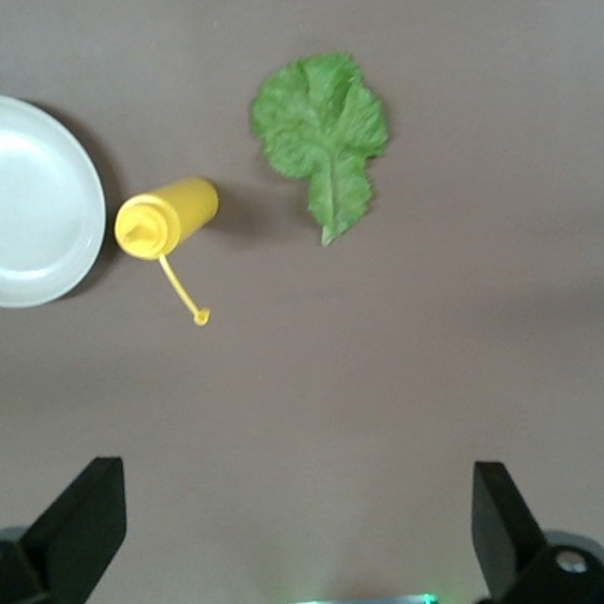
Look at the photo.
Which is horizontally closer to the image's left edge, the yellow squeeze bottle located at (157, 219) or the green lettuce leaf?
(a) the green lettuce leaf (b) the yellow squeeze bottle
b
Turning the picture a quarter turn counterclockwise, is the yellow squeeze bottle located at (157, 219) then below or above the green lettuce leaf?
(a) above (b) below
b
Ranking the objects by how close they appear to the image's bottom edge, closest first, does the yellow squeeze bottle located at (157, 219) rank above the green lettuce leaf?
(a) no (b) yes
b
